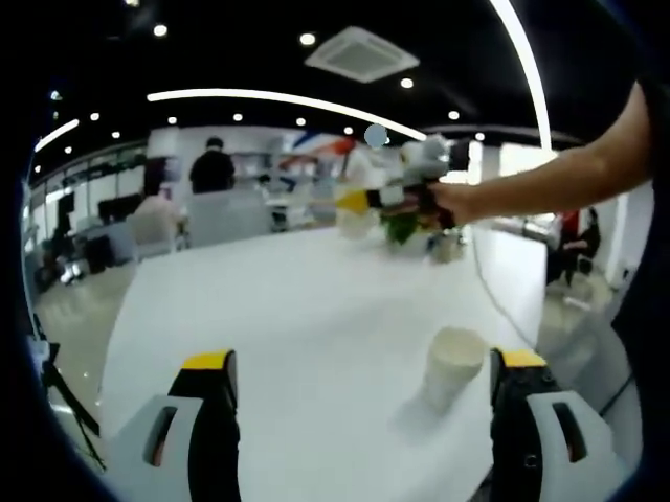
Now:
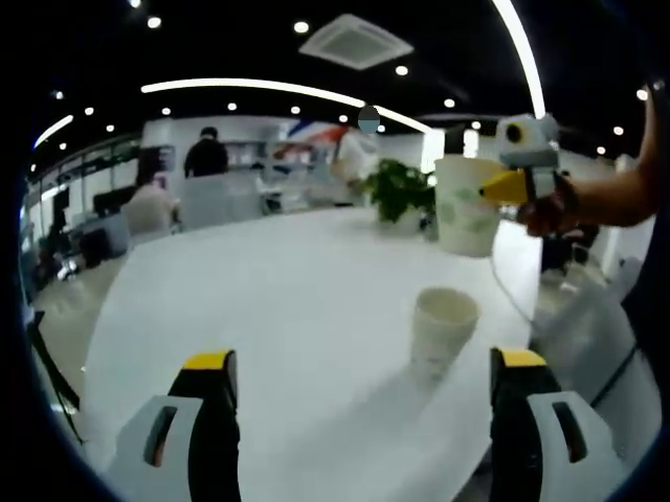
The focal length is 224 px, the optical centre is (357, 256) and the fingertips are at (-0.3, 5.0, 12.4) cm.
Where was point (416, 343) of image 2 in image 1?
[423, 366]
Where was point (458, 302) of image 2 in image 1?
[469, 338]
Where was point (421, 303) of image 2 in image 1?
[435, 335]
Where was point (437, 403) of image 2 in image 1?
[443, 425]
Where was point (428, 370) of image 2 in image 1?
[436, 395]
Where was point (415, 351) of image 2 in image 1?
[422, 375]
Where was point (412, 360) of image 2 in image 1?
[421, 384]
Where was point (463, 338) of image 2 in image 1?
[470, 376]
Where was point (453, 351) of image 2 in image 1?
[460, 386]
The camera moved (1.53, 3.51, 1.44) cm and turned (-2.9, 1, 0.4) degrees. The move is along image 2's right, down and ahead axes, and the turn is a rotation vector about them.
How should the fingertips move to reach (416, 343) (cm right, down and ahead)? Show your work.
Same point in image 1: (423, 366)
Lens distortion: too large to triangulate
Depth by eye ≈ 22.7 cm
Right of the camera ≈ 6.5 cm
Down from the camera ≈ 9.5 cm
From the fingertips = (right, down, depth) − fingertips = (6.5, 9.5, 22.7) − (-0.3, 5.0, 12.4) = (6.8, 4.5, 10.3) cm
Would the fingertips close on that exact spot? no
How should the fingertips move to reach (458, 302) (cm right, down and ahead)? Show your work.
Same point in image 1: (469, 338)
Lens distortion: too large to triangulate
Depth by eye ≈ 24.0 cm
Right of the camera ≈ 11.9 cm
Down from the camera ≈ 5.4 cm
From the fingertips = (right, down, depth) − fingertips = (11.9, 5.4, 24.0) − (-0.3, 5.0, 12.4) = (12.2, 0.4, 11.6) cm
Would the fingertips close on that exact spot? no
